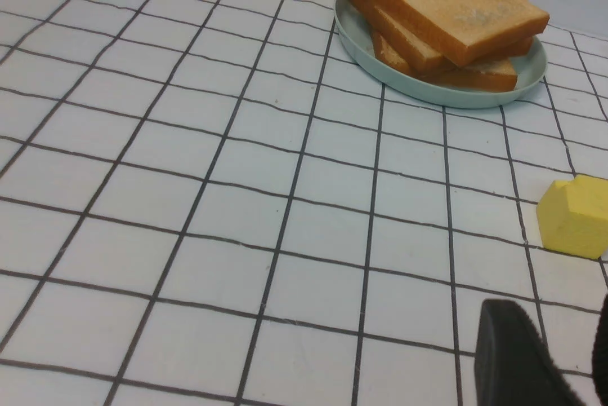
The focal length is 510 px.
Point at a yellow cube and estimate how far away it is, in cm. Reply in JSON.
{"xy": [580, 217], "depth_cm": 28.8}
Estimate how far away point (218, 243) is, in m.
0.258
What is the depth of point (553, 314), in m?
0.277
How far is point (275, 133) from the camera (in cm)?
32.5
